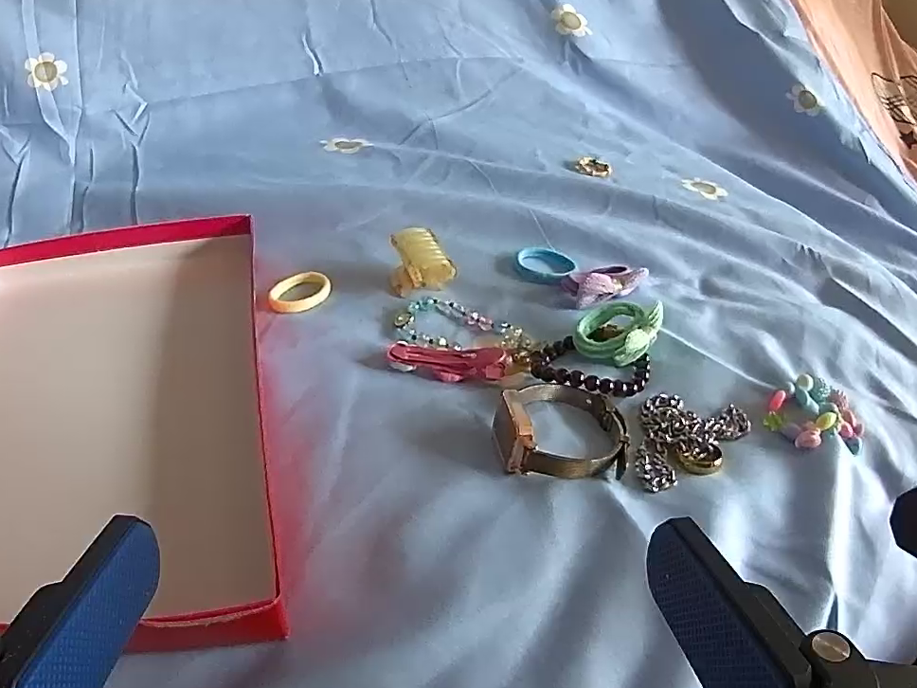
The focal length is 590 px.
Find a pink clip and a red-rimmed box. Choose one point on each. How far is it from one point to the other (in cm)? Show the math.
Pink clip: at (439, 362), depth ≈ 28.9 cm
Red-rimmed box: at (80, 379), depth ≈ 28.2 cm
Offset in the image plane ≈ 19.2 cm
Depth offset = 28.9 - 28.2 = 0.7 cm
Straight-line distance = √(offset in the image plane² + depth offset²) = √(19.2² + 0.7²) = 19.2 cm
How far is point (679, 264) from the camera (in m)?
0.364
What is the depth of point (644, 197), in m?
0.418
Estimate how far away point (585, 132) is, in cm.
56.1
